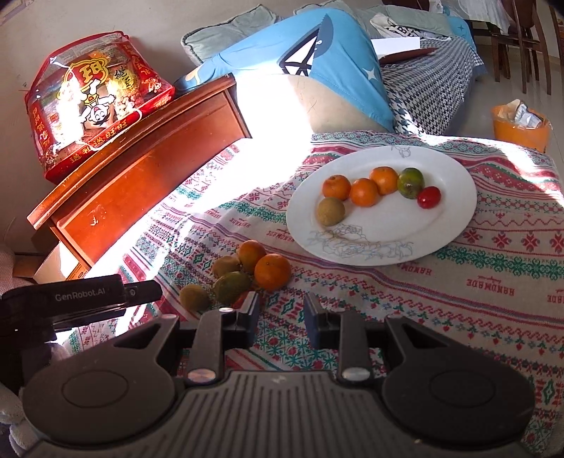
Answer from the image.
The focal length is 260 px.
The z-distance from the camera to the red tomato at x=429, y=197 is 213mm.
The blue cover at x=317, y=60 and the green citrus at x=411, y=182 sit about 263mm from each other.
The red snack bag at x=95, y=106 lies at roughly 461mm from the camera.
Looking through the camera, the brown kiwi at x=330, y=210 is about 254mm away.
